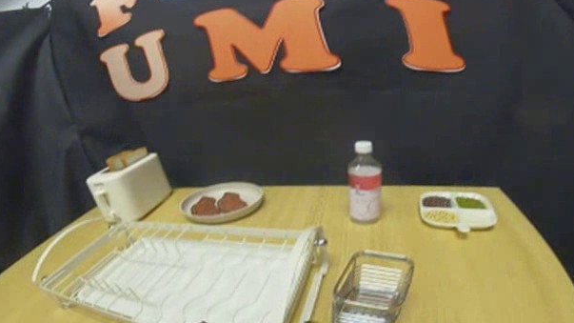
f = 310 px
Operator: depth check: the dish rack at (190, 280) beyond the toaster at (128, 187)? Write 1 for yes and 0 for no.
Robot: 0
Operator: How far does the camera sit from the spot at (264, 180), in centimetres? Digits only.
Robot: 83.2
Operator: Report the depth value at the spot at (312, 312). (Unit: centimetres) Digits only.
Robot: 35.8
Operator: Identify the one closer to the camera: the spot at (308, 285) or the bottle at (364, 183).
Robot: spot at (308, 285)
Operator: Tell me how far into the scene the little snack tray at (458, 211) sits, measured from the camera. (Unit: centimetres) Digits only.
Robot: 55.1
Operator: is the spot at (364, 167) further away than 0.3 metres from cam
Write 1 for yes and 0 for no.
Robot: 1
